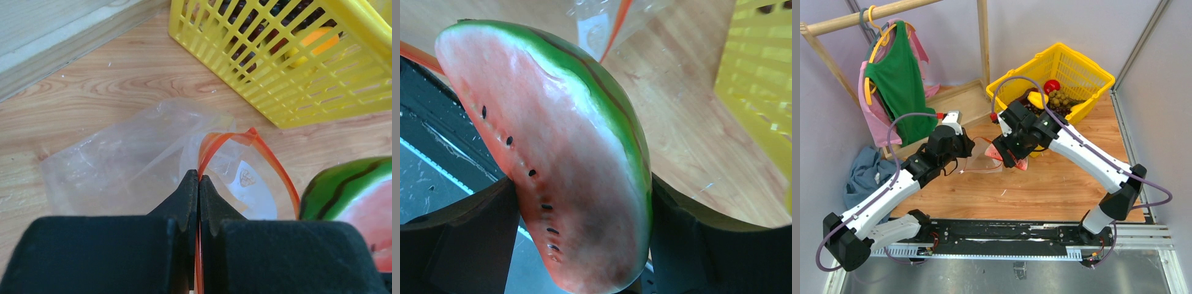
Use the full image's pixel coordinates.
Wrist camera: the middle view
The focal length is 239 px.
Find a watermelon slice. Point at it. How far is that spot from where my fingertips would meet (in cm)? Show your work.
Where the fingertips would meet: pixel (583, 176), depth ≈ 14.9 cm
Watermelon slice: pixel (578, 154), depth ≈ 9.0 cm
Ahead = object depth − fingertip depth = 9.0 − 14.9 = -5.9 cm
Right of the fingertips ≈ 0.1 cm
Down from the fingertips ≈ -1.6 cm
Total distance = √(ahead² + right² + down²) = √((-5.9)² + 0.1² + (-1.6)²) = 6.1 cm
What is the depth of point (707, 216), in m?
0.080
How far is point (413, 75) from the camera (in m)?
0.347
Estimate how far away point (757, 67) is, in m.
0.201
